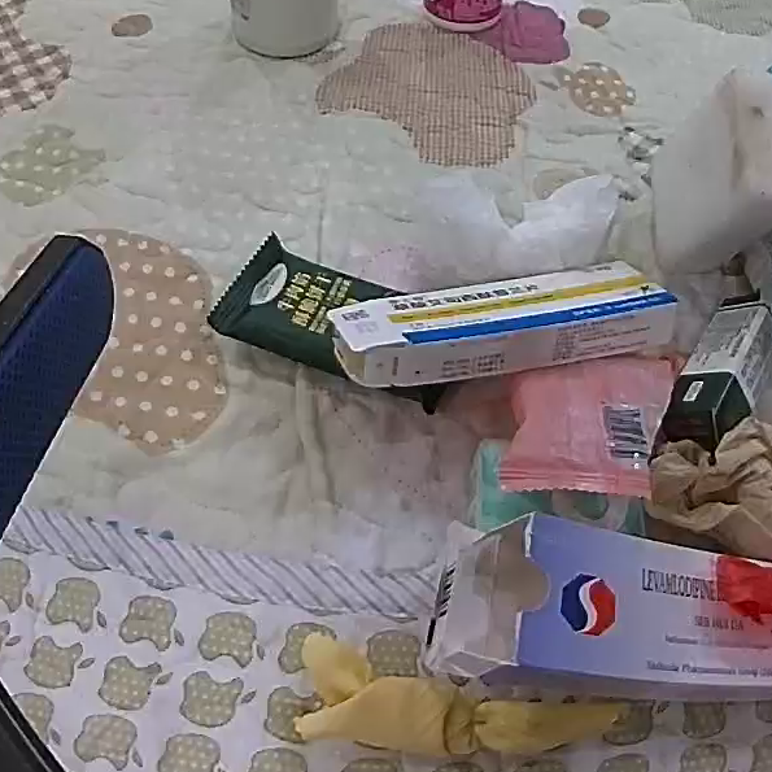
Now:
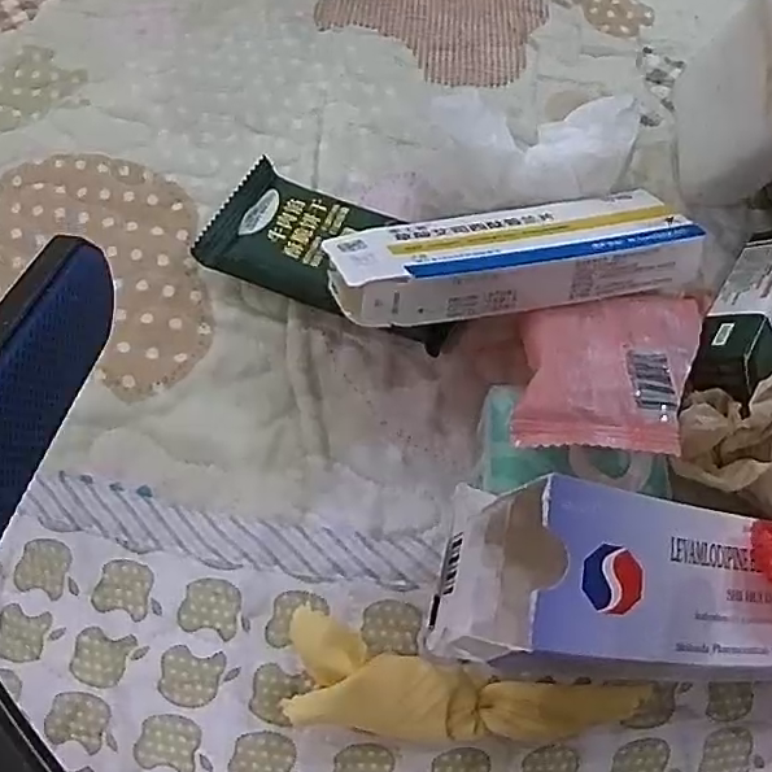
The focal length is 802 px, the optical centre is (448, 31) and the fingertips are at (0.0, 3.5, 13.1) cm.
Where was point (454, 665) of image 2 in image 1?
[450, 684]
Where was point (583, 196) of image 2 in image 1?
[565, 268]
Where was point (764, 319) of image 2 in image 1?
[732, 377]
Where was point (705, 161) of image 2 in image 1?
[680, 232]
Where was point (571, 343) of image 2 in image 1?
[554, 400]
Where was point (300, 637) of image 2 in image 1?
[310, 661]
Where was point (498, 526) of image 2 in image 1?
[487, 558]
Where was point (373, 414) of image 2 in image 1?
[375, 464]
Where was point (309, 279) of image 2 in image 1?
[315, 345]
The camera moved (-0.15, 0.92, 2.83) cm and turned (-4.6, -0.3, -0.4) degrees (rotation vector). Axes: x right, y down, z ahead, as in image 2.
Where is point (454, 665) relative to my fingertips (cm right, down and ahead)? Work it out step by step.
Same point in image 1: (450, 684)
Lens distortion: too large to triangulate
Depth by eye ≈ 15.9 cm
Right of the camera ≈ 0.1 cm
Down from the camera ≈ 16.4 cm
Offset = (right, down, depth) - fingertips = (0.1, 16.4, 15.9) - (0.0, 3.5, 13.1) = (0.1, 12.9, 2.8) cm
Between the fingers? no
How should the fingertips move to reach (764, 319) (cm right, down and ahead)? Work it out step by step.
Same point in image 1: (732, 377)
Lens distortion: significant, but it mostly cancels in the depth
Without the rotation = (732, 377) rotated by (4.6, 0.3, 0.4) degrees = (726, 305)
Parallax in x = 726 - 764 = -38 px
Pixels from centre = 726 - 448 = 278 px
Depth = (focal length * move right - pixels from centre * move ahead) / parallax = (802 * (-0.15) - 278 * 2.83) / (-38) = (-120.3 - 786.74) / (-38) = -907.04 / (-38) = 23.9 cm
Right of the camera ≈ 10.5 cm
Down from the camera ≈ 9.6 cm
Offset = (right, down, depth) - fingertips = (10.5, 9.6, 23.9) - (0.0, 3.5, 13.1) = (10.5, 6.1, 10.8) cm
Between the fingers? no
